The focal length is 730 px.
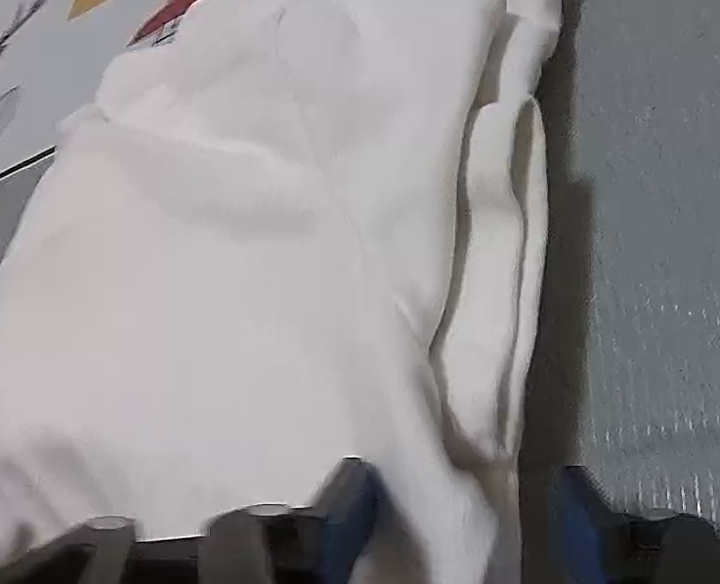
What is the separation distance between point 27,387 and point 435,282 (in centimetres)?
14.6

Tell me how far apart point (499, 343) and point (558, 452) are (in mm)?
54

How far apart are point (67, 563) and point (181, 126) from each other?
0.179 metres

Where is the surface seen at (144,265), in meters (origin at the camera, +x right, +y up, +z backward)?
(-0.067, 0.008, -0.221)

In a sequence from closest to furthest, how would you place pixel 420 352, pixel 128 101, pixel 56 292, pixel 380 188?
pixel 420 352 < pixel 380 188 < pixel 56 292 < pixel 128 101

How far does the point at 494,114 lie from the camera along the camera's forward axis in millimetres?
185

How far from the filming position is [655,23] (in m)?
0.239

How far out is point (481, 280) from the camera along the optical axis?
0.173 m

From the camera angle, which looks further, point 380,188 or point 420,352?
point 380,188

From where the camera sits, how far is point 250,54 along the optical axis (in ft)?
0.775

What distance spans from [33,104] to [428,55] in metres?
0.345

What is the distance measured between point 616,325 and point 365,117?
9.4 centimetres

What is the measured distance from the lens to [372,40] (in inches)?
8.40

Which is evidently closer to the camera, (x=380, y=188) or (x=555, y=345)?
(x=380, y=188)

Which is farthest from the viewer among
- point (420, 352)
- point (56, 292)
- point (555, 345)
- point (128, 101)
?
point (128, 101)

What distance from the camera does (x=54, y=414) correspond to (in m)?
0.218

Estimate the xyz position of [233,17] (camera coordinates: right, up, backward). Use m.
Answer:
(-0.048, 0.100, -0.254)

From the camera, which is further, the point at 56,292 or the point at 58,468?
the point at 56,292

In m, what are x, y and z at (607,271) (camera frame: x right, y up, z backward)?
(0.074, 0.006, -0.213)

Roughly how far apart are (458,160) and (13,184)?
33.8 centimetres

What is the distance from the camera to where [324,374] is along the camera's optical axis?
0.563 feet

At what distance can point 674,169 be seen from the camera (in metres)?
0.214

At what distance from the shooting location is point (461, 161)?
18.3 centimetres
